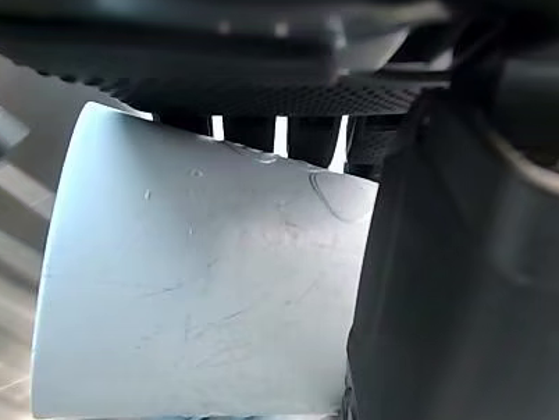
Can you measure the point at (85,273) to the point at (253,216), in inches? 1.4 in
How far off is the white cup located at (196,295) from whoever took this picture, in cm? 8.7 cm
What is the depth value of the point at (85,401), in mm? 86 mm
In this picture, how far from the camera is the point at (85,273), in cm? 8.2 cm
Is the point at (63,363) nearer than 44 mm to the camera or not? nope
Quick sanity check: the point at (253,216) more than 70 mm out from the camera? yep
